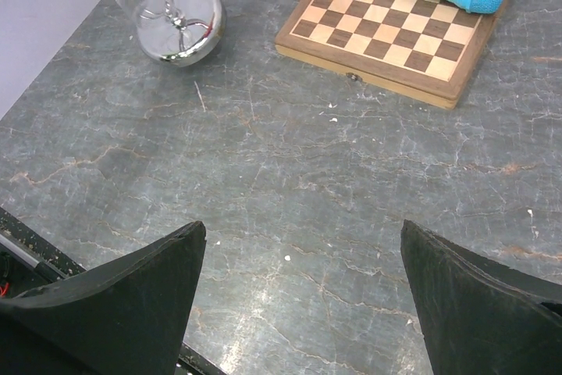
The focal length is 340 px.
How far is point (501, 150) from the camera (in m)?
0.414
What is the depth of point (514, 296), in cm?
6.9
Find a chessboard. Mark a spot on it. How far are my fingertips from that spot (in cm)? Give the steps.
Where the fingertips would meet: at (301, 227), depth ≈ 14.9 cm
Chessboard: at (406, 44), depth ≈ 47.0 cm
Ahead = object depth − fingertip depth = 47.0 − 14.9 = 32.1 cm
Right of the fingertips ≈ 14.4 cm
Down from the fingertips ≈ -21.8 cm
Straight-line distance = √(ahead² + right² + down²) = √(32.1² + 14.4² + (-21.8)²) = 41.4 cm
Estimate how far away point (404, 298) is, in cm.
37.7
